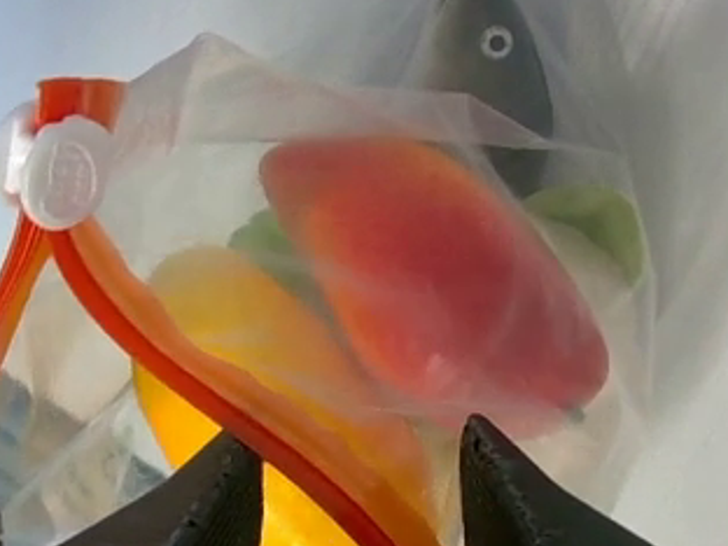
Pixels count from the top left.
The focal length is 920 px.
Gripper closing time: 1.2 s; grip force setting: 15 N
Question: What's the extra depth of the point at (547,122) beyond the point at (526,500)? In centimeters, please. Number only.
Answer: 21.6

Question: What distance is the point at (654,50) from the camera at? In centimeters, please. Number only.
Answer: 32.0

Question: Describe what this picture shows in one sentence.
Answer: A clear plastic bag with an orange-red zip strip and a white slider holds red and yellow fruit-like items, with two black gripper fingers in the foreground.

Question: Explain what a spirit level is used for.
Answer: A spirit level is used to check whether a surface is perfectly horizontal or vertical.

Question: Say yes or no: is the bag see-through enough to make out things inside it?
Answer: Yes, it is.

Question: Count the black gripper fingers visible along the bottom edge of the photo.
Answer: Two fingers

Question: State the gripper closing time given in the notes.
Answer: The gripper closing time is 1.2 s.

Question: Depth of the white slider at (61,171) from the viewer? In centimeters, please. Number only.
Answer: 14.7

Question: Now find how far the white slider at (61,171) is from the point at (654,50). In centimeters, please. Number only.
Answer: 23.8

